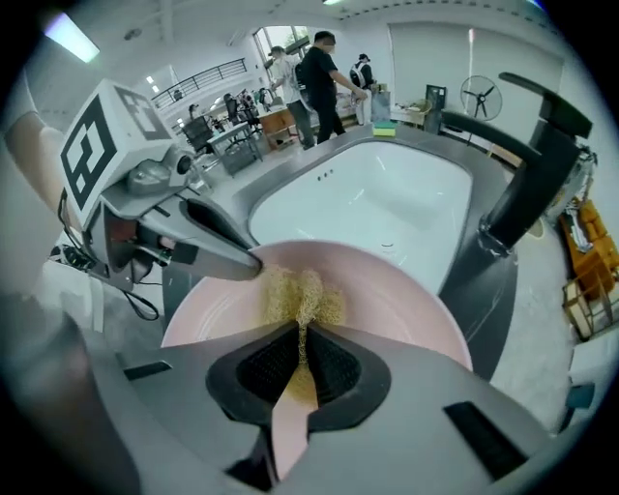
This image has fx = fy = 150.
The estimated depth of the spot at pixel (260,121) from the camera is two hundred fifteen centimetres.
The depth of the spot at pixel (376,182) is thirty-five centimetres.
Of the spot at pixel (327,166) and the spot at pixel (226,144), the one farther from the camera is the spot at pixel (226,144).
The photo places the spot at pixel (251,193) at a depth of twenty-eight centimetres.
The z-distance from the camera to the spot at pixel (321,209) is thirty-four centimetres.
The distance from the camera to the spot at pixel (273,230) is twenty-six centimetres.
